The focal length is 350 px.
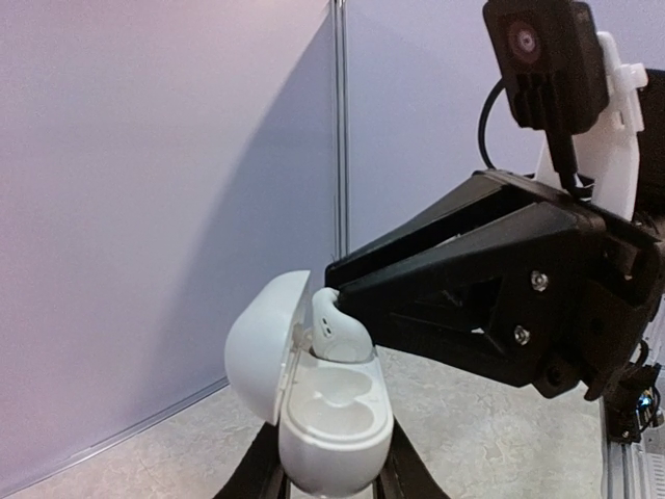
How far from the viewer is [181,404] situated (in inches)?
23.52

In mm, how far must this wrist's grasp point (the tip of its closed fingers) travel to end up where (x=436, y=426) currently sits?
546

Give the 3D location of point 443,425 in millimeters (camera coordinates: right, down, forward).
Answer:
(196, 312, 535)

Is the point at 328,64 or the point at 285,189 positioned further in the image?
the point at 328,64

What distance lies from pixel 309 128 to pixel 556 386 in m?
0.85

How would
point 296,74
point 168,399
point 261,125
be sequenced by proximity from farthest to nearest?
point 296,74
point 261,125
point 168,399

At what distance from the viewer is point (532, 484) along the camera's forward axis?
0.37 metres

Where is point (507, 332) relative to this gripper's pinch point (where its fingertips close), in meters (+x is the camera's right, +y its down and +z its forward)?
(0.061, -0.023, 0.016)

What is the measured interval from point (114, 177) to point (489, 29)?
54.8 cm

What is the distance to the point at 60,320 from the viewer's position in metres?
0.42

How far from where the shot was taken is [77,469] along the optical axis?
0.39 metres

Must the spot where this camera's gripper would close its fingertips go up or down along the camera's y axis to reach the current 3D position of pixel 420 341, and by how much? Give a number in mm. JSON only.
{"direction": "up", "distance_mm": 23}

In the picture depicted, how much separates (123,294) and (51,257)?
141 mm

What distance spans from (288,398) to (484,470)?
524 millimetres

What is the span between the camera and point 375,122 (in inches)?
35.59

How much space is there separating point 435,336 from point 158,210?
1.844ft

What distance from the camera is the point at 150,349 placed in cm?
56.3

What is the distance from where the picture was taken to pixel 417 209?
2.910 feet

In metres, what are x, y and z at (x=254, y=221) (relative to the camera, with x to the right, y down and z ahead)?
(-0.162, -0.049, 0.749)

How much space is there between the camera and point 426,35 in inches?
30.17

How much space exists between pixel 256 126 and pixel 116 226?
0.36 metres

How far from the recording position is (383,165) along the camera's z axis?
3.007ft

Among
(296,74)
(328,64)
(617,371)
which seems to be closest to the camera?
(617,371)

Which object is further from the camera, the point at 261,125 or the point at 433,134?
the point at 433,134

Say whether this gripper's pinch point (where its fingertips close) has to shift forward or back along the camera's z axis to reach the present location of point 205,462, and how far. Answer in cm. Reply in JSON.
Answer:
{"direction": "forward", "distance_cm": 36.4}

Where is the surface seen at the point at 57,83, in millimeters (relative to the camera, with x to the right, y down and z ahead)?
(-396, -235, 374)

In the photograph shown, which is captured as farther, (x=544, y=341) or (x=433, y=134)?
(x=433, y=134)
